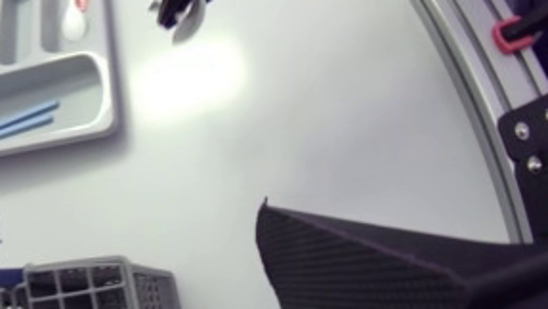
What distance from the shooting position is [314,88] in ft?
1.27

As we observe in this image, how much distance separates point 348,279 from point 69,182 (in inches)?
13.88

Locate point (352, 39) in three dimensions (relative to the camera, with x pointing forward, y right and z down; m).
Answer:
(0.401, 0.079, -0.105)

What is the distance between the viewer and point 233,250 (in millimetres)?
348

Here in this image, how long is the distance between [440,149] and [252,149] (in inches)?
6.62

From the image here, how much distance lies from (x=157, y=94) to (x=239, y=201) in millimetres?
128

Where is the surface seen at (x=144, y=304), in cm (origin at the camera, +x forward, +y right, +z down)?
(23.3, -7.0, 8.8)

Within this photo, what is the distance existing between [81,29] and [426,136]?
36.1 cm

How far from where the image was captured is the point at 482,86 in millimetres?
341

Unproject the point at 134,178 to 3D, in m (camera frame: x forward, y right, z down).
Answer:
(0.366, -0.121, 0.022)

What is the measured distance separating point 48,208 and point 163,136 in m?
0.13

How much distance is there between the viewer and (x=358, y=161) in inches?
14.47

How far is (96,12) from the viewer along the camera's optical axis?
0.38 meters

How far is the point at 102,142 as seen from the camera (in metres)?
0.38

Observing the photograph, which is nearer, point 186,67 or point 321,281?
point 321,281

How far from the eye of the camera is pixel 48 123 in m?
0.38

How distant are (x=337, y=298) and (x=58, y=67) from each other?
38.1 centimetres

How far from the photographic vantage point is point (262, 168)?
1.206 feet

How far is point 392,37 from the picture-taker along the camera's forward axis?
1.314 feet

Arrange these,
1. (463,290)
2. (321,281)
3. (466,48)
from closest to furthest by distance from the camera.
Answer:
(463,290), (321,281), (466,48)

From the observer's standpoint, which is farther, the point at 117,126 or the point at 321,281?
the point at 117,126

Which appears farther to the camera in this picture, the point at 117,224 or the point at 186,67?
the point at 186,67

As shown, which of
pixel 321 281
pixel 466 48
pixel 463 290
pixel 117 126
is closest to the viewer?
pixel 463 290
